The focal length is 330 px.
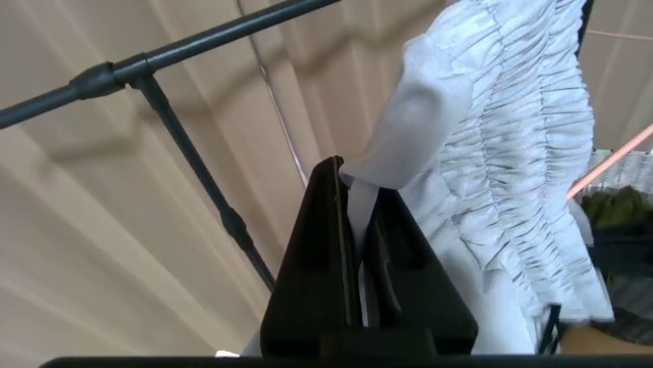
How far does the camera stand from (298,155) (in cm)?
66.5

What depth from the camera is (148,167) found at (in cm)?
60.6

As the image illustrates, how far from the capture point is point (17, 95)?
1.515ft

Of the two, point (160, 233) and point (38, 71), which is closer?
point (38, 71)

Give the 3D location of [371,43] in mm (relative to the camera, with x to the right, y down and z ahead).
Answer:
(91, -257, 621)

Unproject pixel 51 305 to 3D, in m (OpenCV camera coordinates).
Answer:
(-0.573, 0.262, 0.694)

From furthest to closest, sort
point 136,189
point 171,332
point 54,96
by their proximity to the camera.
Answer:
point 171,332 → point 136,189 → point 54,96

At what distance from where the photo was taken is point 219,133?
0.63 meters

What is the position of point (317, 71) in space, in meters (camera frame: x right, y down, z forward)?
(-0.010, -0.205, 0.620)

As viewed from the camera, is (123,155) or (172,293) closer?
(123,155)

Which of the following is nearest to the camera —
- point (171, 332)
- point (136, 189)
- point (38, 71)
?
point (38, 71)

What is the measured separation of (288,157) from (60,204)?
0.41m

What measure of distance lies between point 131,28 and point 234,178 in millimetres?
330

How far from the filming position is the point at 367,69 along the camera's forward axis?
64.5 centimetres

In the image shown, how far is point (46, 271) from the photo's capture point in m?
0.65

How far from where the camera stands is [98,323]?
2.537ft

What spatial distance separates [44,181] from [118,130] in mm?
141

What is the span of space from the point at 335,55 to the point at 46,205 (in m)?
0.57

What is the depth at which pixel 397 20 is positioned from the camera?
2.012 ft

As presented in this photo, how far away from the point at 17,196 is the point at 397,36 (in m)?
0.72

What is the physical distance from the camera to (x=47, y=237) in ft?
2.04

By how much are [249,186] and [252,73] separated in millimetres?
269

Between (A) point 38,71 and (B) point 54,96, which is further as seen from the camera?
(A) point 38,71
